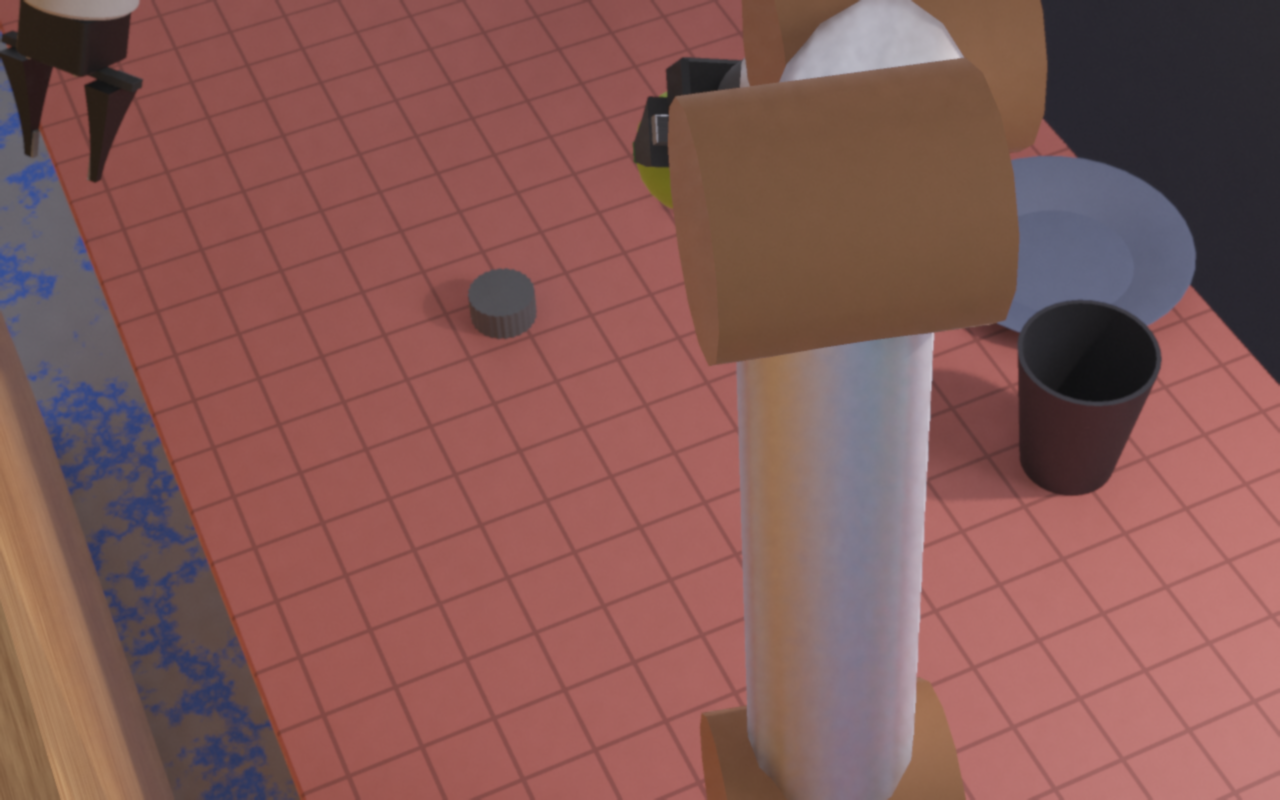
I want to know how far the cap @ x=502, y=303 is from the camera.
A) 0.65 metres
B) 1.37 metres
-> B
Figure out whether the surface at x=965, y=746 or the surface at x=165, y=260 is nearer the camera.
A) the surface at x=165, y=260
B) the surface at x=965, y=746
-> B
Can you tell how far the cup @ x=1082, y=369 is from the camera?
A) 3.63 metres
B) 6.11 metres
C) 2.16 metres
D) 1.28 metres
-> D
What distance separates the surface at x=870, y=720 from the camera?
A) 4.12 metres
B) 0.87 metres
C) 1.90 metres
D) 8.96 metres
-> B
